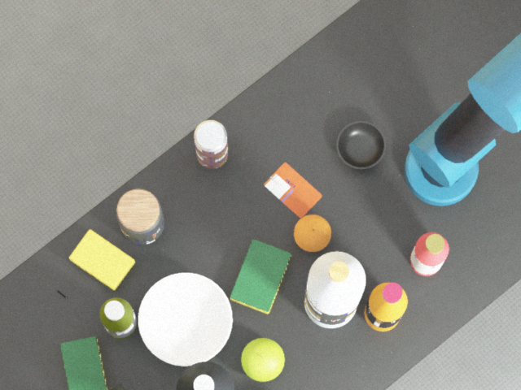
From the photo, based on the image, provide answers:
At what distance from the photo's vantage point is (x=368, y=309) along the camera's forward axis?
9.516 feet

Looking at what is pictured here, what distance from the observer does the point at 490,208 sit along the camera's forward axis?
9.937 feet

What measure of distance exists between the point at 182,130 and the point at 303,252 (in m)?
0.872

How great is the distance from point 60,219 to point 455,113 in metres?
1.353

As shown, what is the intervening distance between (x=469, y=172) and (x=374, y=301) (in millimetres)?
314

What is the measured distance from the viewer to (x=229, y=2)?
3877mm

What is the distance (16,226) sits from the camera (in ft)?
12.385

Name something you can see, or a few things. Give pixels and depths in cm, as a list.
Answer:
- can [211, 144]: 291.2 cm
- bottle [334, 289]: 272.4 cm

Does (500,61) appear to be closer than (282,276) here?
Yes

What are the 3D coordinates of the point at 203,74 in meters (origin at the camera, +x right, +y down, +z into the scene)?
(-0.122, -0.258, 3.844)

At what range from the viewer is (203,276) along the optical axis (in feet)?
9.696

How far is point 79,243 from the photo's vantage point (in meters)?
2.989

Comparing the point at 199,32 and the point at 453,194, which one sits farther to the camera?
the point at 199,32

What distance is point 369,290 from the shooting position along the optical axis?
2999mm

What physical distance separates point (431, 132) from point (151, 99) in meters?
1.126

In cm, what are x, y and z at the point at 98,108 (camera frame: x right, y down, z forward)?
(-34.5, -18.4, 382.8)

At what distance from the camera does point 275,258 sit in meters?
2.982

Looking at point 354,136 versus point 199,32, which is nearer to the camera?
point 354,136
